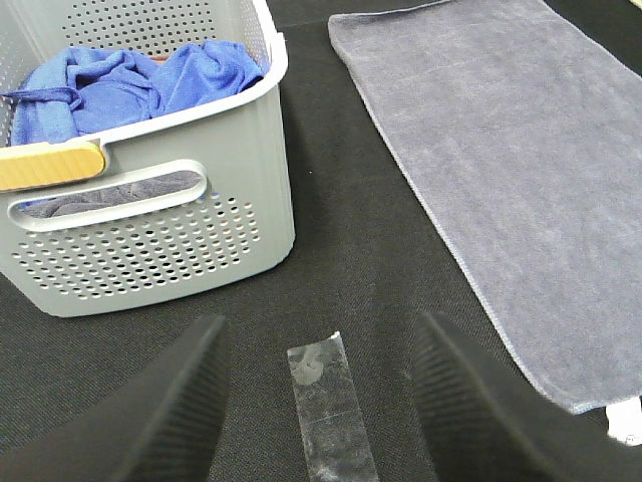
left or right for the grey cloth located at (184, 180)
left
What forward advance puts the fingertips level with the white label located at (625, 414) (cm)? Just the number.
17.0
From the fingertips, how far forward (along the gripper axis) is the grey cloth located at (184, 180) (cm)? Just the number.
22.1
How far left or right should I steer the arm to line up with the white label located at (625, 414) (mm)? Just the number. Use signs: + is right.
+214
